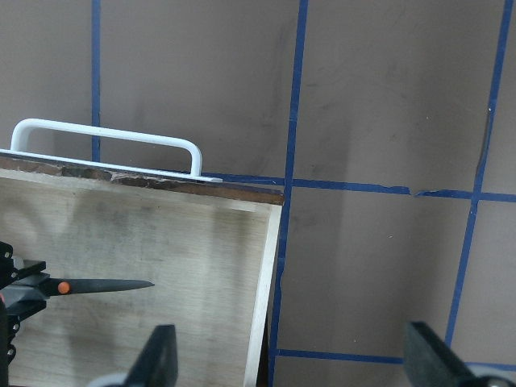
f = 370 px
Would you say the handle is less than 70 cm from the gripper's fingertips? Yes.
